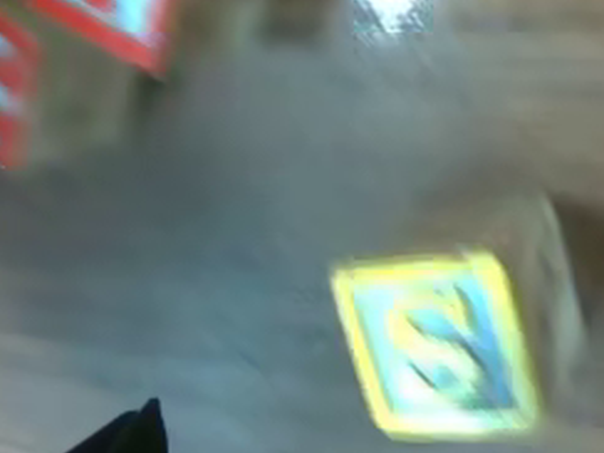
Prompt: Using depth, how far is pixel (x=25, y=186) from pixel (x=506, y=172)? A rough figure will do.
Response: 5 inches

Prompt: How far does pixel (x=491, y=45) sit from pixel (x=352, y=214)? A rough figure will do.
Response: 2 inches

Prompt: Give the range difference of pixel (x=352, y=214) relative to pixel (x=491, y=45). A rough figure will do.
Response: 1 inch

Prompt: I need to know which of pixel (x=392, y=318) and pixel (x=25, y=186) is farther from the camera.
Response: Pixel (x=25, y=186)

Prompt: how far away is pixel (x=441, y=313) from the camera in this shot
A rough figure will do.
Response: 5 inches

Prompt: Compute the depth of pixel (x=506, y=172) in camera coordinates. A rough figure will do.
Response: 6 inches

Prompt: In this picture, how far from the camera is pixel (x=476, y=211)? A rough figure will do.
Response: 6 inches

